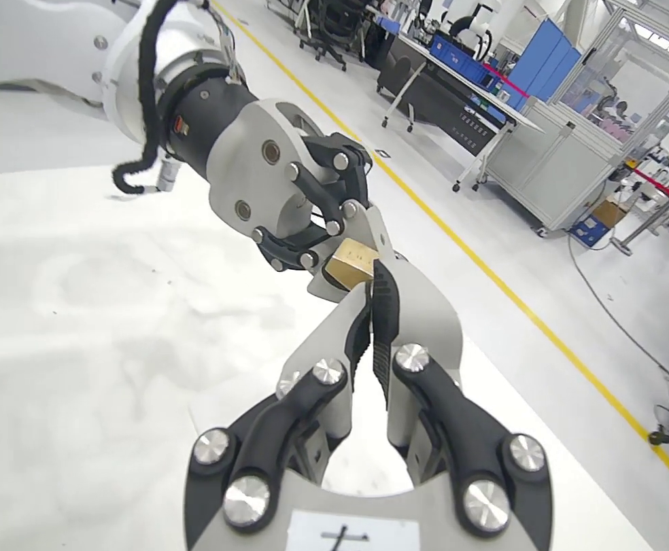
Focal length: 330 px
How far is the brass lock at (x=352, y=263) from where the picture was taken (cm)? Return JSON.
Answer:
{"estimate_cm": 16.5}
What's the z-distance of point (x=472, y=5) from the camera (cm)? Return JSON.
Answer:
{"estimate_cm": 364.8}
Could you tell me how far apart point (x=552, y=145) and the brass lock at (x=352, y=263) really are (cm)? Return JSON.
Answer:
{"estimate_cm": 350.4}
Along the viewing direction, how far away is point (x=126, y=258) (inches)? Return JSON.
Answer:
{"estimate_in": 14.7}
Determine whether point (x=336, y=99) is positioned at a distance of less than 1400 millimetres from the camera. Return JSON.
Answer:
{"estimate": false}
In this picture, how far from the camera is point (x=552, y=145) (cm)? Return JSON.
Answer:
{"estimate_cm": 280.4}
